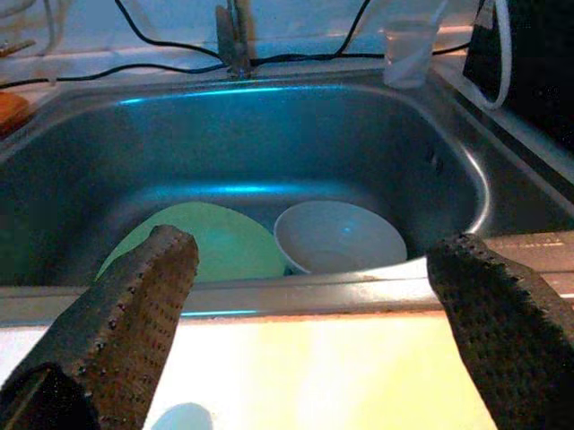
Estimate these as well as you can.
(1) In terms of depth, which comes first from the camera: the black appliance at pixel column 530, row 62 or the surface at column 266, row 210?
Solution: The black appliance at pixel column 530, row 62
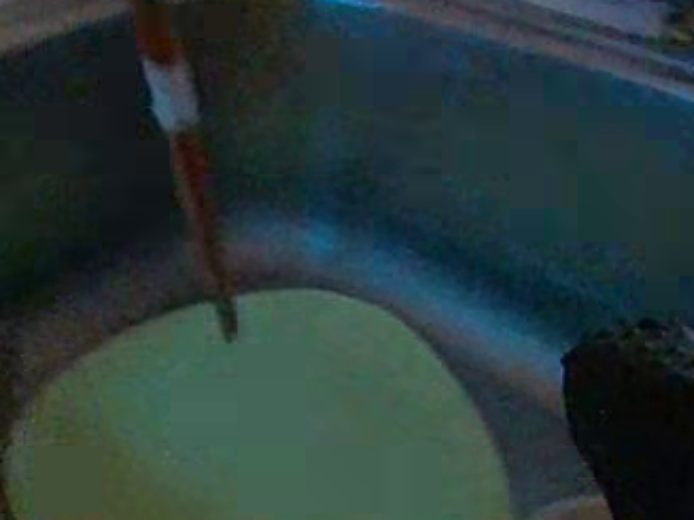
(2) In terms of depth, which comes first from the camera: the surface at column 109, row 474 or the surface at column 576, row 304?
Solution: The surface at column 109, row 474
